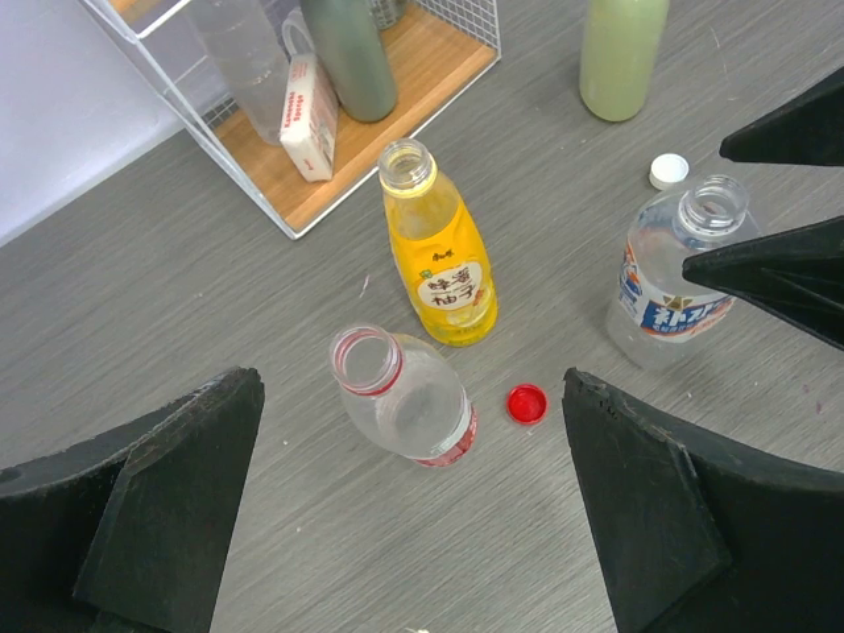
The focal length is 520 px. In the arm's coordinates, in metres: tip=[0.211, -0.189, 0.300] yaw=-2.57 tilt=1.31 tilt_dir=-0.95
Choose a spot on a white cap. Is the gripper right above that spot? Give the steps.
White cap: at (669, 168)
Where the gripper would land: (486, 489)
Error right in the image: about 0.180 m
Error up in the image: about 0.263 m
Image right, in the arm's axes = (cos(yaw), sin(yaw)) = (cos(-2.57), sin(-2.57)) = (-0.841, -0.541)
Image up, in the arm's axes = (-sin(yaw), cos(yaw)) = (0.541, -0.841)
Move = error right * image right + error up * image up = 0.180 * (-0.841, -0.541) + 0.263 * (0.541, -0.841) = (-0.009, -0.319) m
Goal = tip + move = (0.211, -0.189) + (-0.009, -0.319) = (0.202, -0.508) m
Distance to move = sqrt((-0.009)^2 + (-0.319)^2) = 0.319 m
Lined up (within 0.02 m)? 0.319 >= 0.02, so no
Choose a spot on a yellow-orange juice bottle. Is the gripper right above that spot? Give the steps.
Yellow-orange juice bottle: at (435, 238)
Where the gripper would land: (486, 489)
Error right in the image: about -0.009 m
Error up in the image: about 0.121 m
Image right, in the arm's axes = (cos(yaw), sin(yaw)) = (cos(-2.57), sin(-2.57)) = (-0.841, -0.541)
Image up, in the arm's axes = (-sin(yaw), cos(yaw)) = (0.541, -0.841)
Move = error right * image right + error up * image up = -0.009 * (-0.841, -0.541) + 0.121 * (0.541, -0.841) = (0.073, -0.097) m
Goal = tip + move = (0.211, -0.189) + (0.073, -0.097) = (0.284, -0.286) m
Distance to move = sqrt(0.073^2 + (-0.097)^2) = 0.121 m
Lined up (within 0.02 m)? 0.121 >= 0.02, so no
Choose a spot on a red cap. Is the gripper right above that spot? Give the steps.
Red cap: at (525, 401)
Where the gripper would land: (486, 489)
Error right in the image: about 0.035 m
Error up in the image: about 0.065 m
Image right, in the arm's axes = (cos(yaw), sin(yaw)) = (cos(-2.57), sin(-2.57)) = (-0.841, -0.541)
Image up, in the arm's axes = (-sin(yaw), cos(yaw)) = (0.541, -0.841)
Move = error right * image right + error up * image up = 0.035 * (-0.841, -0.541) + 0.065 * (0.541, -0.841) = (0.006, -0.074) m
Goal = tip + move = (0.211, -0.189) + (0.006, -0.074) = (0.217, -0.263) m
Distance to move = sqrt(0.006^2 + (-0.074)^2) = 0.074 m
Lined up (within 0.02 m)? 0.074 >= 0.02, so no
